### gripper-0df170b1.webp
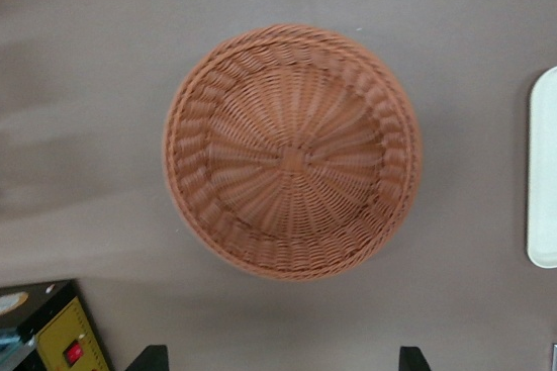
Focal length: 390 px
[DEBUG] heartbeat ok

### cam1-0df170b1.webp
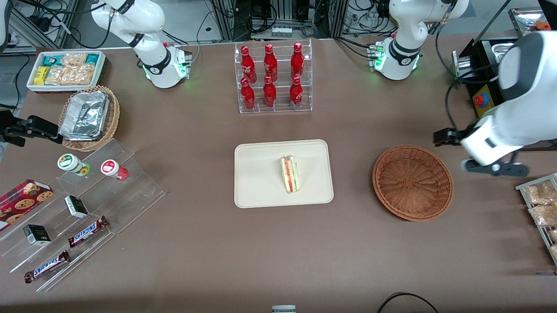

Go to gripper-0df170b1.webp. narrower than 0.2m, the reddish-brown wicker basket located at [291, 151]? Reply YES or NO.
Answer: NO
